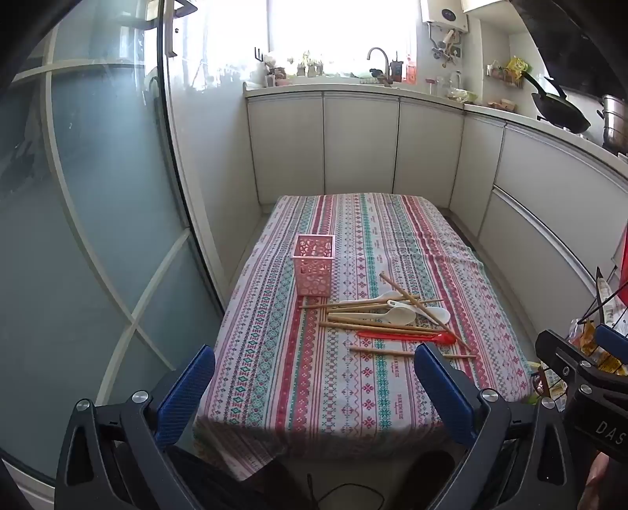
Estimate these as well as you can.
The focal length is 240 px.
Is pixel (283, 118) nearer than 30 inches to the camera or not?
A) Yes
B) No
B)
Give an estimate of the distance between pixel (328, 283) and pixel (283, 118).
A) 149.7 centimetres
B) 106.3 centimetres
B)
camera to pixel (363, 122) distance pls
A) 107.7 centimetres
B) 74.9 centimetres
A)
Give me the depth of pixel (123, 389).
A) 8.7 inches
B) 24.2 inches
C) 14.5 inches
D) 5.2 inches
A)
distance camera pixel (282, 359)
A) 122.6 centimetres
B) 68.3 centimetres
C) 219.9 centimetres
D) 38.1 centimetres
D)
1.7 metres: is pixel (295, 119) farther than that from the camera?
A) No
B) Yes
A)
